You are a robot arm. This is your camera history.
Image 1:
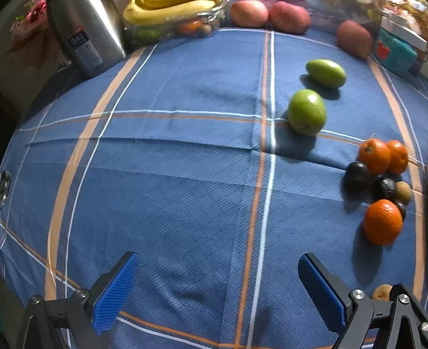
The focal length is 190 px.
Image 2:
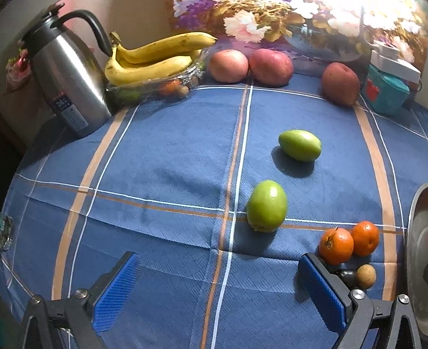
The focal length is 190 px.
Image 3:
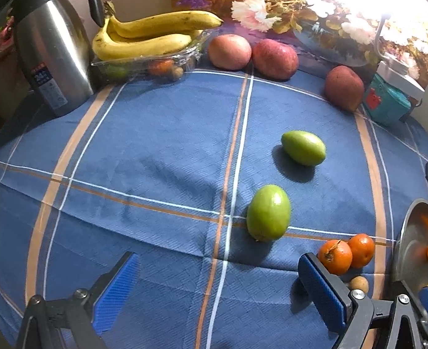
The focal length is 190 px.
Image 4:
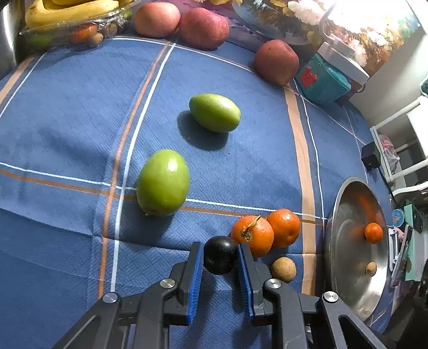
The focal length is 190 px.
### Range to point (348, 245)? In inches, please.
9 in.

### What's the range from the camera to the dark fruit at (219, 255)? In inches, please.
4 in.

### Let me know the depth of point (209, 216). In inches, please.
6 in.

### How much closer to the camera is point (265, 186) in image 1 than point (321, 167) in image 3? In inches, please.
2 in.

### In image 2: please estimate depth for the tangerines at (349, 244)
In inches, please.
5 in.

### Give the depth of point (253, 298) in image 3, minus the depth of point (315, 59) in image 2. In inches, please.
-6 in.

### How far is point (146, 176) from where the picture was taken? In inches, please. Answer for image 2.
9 in.

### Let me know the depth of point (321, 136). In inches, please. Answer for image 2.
9 in.

